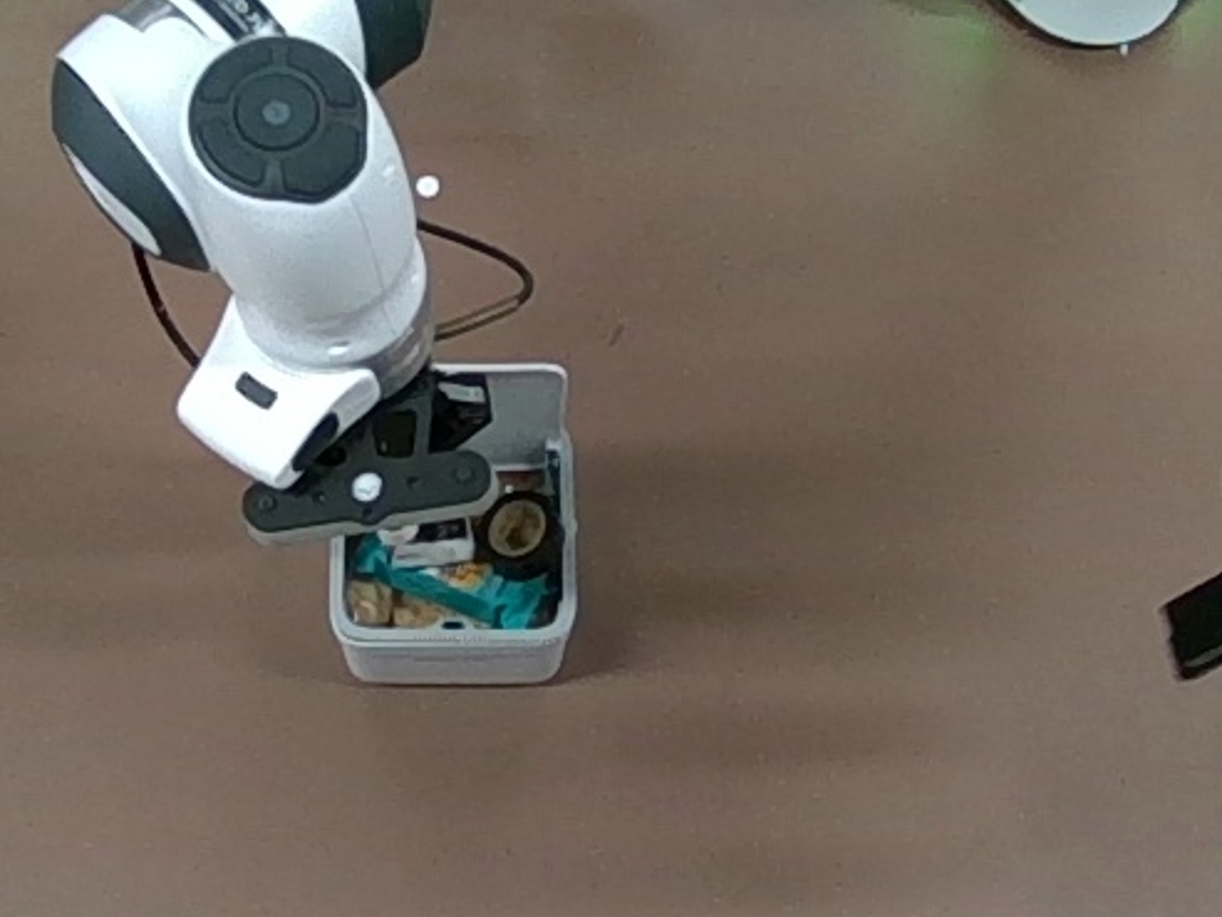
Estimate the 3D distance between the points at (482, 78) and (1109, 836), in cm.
71.6
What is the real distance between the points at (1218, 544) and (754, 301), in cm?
36.4
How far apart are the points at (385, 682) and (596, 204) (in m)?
0.410
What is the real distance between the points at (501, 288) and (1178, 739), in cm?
56.4
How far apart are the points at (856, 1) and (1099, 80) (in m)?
0.197
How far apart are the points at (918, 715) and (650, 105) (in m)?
0.515
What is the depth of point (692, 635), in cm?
112.0
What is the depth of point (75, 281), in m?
1.231
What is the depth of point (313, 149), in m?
0.610
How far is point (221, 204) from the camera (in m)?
0.625
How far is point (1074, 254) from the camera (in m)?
1.221
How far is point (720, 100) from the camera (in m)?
1.272
